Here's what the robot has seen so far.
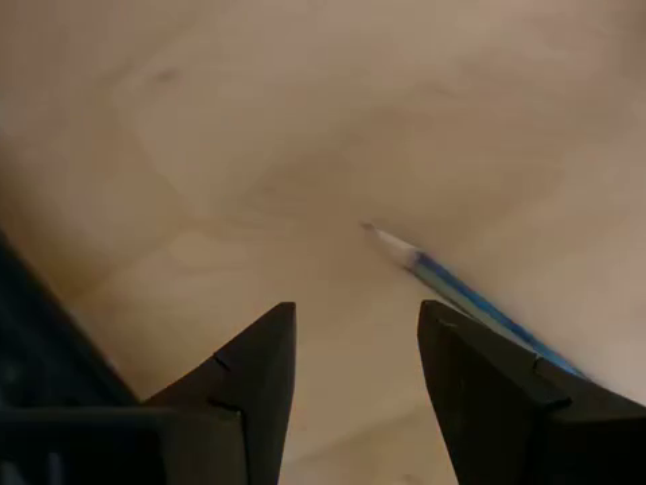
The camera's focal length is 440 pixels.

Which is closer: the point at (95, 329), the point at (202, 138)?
point at (202, 138)
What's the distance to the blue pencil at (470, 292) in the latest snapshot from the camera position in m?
0.145
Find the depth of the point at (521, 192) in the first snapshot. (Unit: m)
0.134
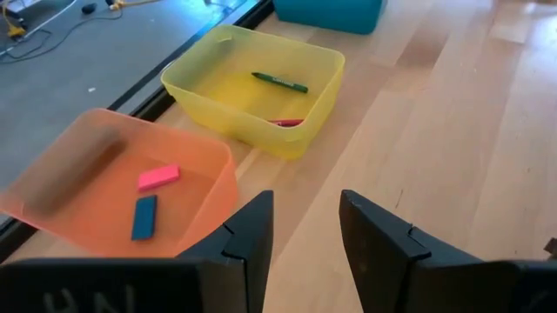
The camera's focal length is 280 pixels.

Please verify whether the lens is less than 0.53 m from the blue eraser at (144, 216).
yep
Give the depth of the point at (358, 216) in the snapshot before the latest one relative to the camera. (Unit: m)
0.138
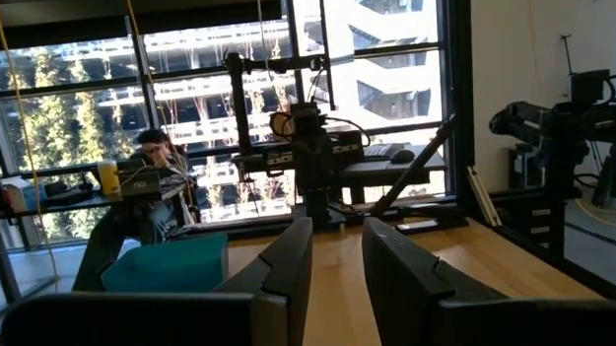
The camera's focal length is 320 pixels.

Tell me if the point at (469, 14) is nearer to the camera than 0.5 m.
nope
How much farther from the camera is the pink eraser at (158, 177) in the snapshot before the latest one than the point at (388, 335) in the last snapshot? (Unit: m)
0.242
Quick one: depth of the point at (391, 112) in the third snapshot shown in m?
3.465
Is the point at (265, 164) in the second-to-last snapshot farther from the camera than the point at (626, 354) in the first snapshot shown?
yep
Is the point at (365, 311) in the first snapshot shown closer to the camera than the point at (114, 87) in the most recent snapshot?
yep
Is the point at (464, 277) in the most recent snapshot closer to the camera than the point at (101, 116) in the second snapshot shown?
yep
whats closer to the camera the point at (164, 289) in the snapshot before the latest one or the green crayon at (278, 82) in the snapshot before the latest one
point at (164, 289) in the snapshot before the latest one
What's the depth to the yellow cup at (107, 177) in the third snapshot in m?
2.127
